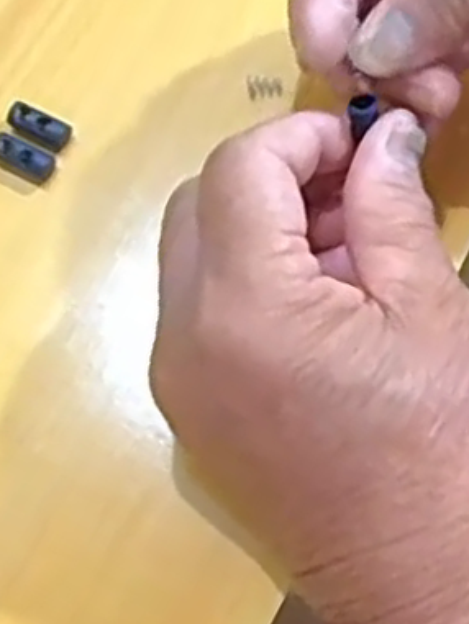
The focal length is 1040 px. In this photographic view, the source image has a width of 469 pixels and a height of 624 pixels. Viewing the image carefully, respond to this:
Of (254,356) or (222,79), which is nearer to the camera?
(254,356)

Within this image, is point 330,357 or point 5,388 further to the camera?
point 5,388

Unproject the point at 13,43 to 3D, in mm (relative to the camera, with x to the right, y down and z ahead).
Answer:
(-69, -84, 326)

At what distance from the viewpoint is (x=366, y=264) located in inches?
9.67

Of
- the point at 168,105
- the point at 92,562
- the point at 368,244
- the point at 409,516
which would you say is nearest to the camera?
the point at 409,516

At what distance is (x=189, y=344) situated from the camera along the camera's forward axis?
8.98 inches

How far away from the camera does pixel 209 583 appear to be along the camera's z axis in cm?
28.1

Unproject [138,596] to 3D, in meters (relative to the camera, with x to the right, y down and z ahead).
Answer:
(-0.025, 0.076, 0.278)

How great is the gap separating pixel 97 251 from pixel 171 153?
3.8 centimetres

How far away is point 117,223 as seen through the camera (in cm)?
31.0

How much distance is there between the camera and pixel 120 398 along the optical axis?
29.6cm

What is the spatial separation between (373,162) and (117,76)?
0.340 feet

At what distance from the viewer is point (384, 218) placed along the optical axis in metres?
0.247

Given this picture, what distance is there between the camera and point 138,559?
282mm

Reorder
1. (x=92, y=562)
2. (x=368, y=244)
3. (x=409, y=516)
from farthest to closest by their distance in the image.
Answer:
(x=92, y=562) → (x=368, y=244) → (x=409, y=516)

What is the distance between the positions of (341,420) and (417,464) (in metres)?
0.019

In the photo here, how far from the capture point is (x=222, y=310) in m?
0.223

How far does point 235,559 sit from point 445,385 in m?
0.091

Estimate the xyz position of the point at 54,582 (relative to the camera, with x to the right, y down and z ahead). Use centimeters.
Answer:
(-4.7, 7.1, 27.8)

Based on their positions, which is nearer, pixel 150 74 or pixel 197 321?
pixel 197 321

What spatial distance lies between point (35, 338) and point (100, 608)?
7.7 centimetres

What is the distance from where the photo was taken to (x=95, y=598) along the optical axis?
0.277 m

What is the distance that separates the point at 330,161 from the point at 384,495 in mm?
90
